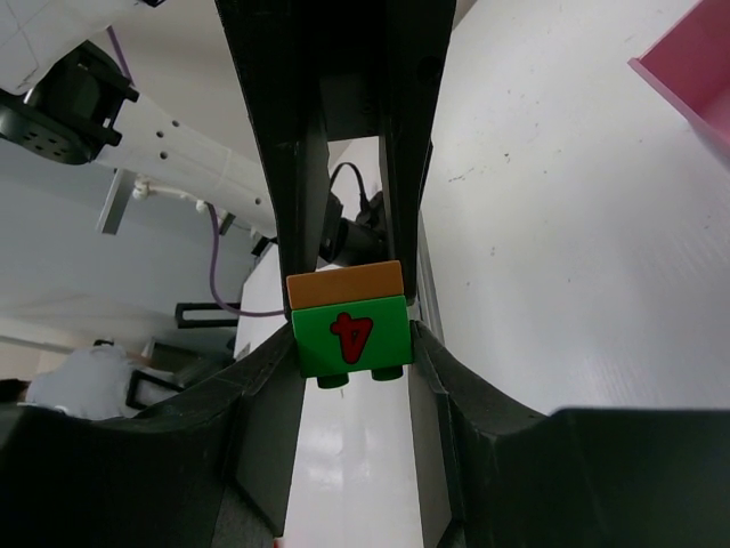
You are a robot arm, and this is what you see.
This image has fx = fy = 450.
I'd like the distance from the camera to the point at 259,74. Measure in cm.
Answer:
12.9 cm
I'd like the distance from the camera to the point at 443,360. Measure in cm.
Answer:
10.4 cm
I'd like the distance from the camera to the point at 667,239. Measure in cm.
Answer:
29.5 cm
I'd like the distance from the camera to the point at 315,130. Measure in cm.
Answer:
15.6 cm
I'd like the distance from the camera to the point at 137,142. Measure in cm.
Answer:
39.8 cm
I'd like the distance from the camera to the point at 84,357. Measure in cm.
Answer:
213.9 cm
